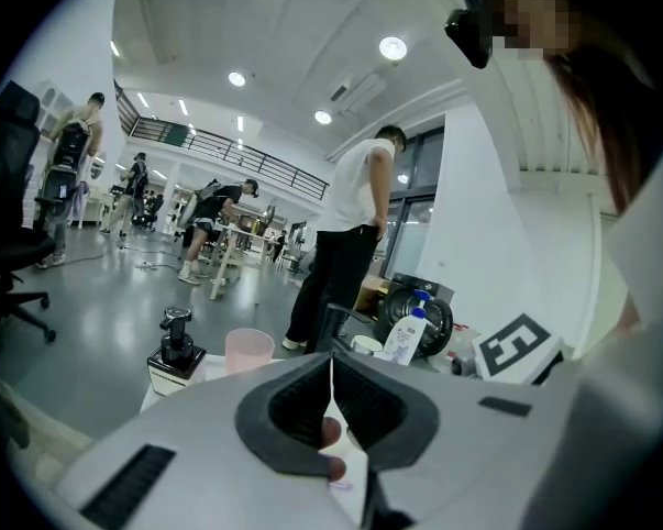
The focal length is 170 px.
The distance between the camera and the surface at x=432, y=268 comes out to two hundred twenty-seven centimetres.
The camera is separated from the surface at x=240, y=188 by one hundred seventy-eight centimetres.
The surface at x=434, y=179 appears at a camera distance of two hundred eighty-seven centimetres.
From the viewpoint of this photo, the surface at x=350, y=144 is four hundred eighty centimetres away.
